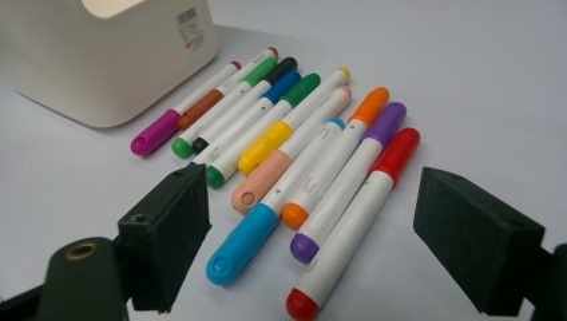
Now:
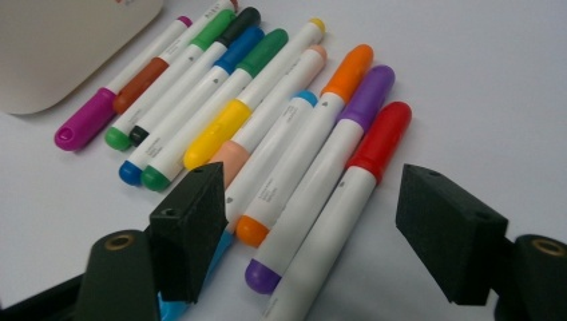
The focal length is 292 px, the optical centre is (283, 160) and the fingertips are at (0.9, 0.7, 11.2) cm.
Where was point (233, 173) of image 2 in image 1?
[280, 172]
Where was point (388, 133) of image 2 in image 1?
[403, 148]
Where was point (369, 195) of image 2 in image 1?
[388, 194]
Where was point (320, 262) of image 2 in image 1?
[350, 238]
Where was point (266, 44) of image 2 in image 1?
[304, 84]
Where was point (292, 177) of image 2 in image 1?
[327, 177]
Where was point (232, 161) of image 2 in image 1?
[278, 164]
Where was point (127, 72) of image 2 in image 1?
[190, 99]
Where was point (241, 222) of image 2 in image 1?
[286, 208]
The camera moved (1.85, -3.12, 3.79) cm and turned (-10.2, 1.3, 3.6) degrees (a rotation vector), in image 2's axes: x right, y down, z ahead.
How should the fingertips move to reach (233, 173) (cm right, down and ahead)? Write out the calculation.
Match in image 1: (280, 172)
Lens distortion: small
With the camera's turn undone = (280, 172) rotated by (10.2, -1.3, -3.6) degrees = (272, 120)
Parallax in y = 120 - 173 = -53 px
Pixels from centre = 120 - 160 = -40 px
Depth = (focal length · move down - pixels from centre · move ahead) / parallax = (292 · (-3.12) - (-40) · 3.79) / (-53) = (-911.04 - (-151.6)) / (-53) = -759.44 / (-53) = 14.3 cm
Right of the camera = (x - centre x) · depth / focal length = (233 - 283) · 14.3 / 292 = -2.4 cm
Down from the camera = (y - centre y) · depth / focal length = (173 - 160) · 14.3 / 292 = 0.6 cm
Offset = (right, down, depth) - fingertips = (-2.4, 0.6, 14.3) - (0.9, 0.7, 11.2) = (-3.3, -0.1, 3.1) cm
Between the fingers? no
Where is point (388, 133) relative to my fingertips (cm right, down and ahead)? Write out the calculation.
Match in image 1: (403, 148)
Lens distortion: small
With the camera's turn undone = (403, 148) rotated by (10.2, -1.3, -3.6) degrees = (396, 88)
Parallax in y = 88 - 133 = -45 px
Pixels from centre = 88 - 160 = -72 px
Depth = (focal length · move down - pixels from centre · move ahead) / parallax = (292 · (-3.12) - (-72) · 3.79) / (-45) = (-911.04 - (-272.88)) / (-45) = -638.16 / (-45) = 14.2 cm
Right of the camera = (x - centre x) · depth / focal length = (388 - 283) · 14.2 / 292 = 5.1 cm
Down from the camera = (y - centre y) · depth / focal length = (133 - 160) · 14.2 / 292 = -1.3 cm
Offset = (right, down, depth) - fingertips = (5.1, -1.3, 14.2) - (0.9, 0.7, 11.2) = (4.2, -2.0, 3.0) cm
Between the fingers? no
